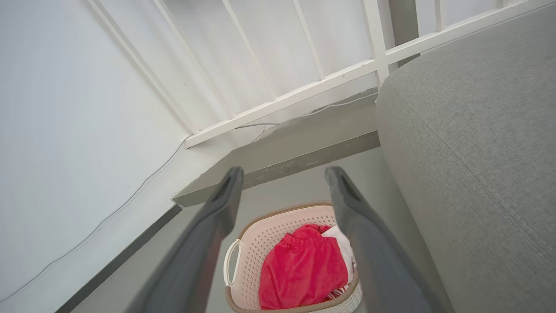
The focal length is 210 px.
Measured from the camera, the basket at <256, 237> is 56.3 centimetres away.
The depth at point <164, 44> is 82.4 centimetres.
From the lens, point <479, 81> is about 28.2 centimetres away.
Of point <301, 174> and point <502, 260>, the shallower in depth is point <502, 260>.
